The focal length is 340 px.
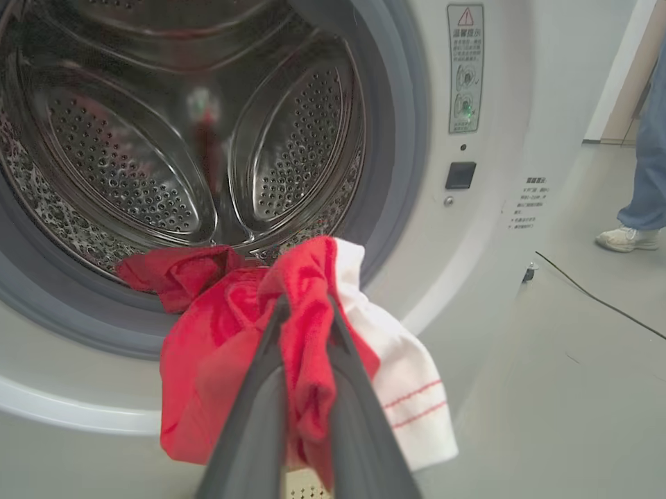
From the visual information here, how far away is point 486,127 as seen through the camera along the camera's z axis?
9.76 inches

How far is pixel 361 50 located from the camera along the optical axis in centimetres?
22.6

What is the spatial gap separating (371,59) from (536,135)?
0.130 m

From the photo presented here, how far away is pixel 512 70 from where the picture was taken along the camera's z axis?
0.751 ft

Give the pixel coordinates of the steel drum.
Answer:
(134, 173)

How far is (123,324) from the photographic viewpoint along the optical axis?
0.253 m

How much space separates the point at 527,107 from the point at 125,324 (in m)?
0.338

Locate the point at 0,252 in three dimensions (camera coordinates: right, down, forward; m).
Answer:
(-0.221, 0.001, 0.198)

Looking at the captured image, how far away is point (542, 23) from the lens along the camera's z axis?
215 mm

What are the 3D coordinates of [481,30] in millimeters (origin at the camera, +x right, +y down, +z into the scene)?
(90, -134, 214)

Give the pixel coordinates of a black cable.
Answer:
(634, 319)

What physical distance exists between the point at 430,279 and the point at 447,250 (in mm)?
31

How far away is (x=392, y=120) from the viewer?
233mm

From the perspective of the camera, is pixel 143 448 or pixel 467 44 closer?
pixel 467 44

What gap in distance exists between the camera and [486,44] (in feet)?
0.720

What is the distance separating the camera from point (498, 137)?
0.252m

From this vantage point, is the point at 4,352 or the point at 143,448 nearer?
the point at 4,352

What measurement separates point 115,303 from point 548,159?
0.353 metres
